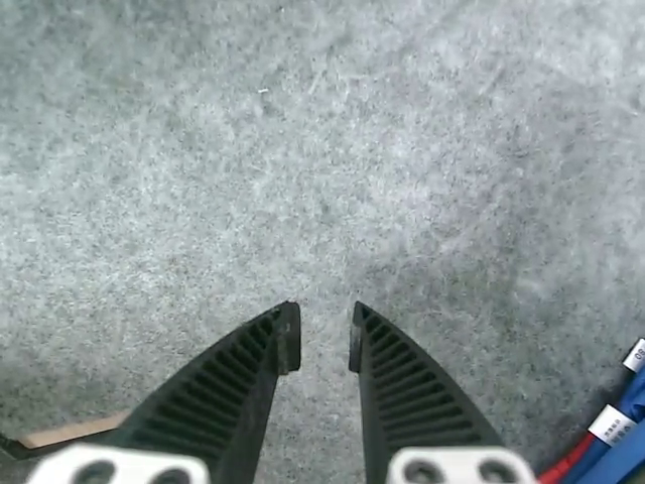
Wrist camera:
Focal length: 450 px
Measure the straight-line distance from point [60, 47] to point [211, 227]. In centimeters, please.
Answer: I'd say 7.7 cm.
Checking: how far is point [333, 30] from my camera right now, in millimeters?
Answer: Around 161 mm.
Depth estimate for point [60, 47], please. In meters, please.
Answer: Looks like 0.152 m.
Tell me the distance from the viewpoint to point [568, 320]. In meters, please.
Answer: 0.195 m from the camera.
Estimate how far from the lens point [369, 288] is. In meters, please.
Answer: About 0.181 m from the camera.
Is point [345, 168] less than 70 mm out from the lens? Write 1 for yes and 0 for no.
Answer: 0
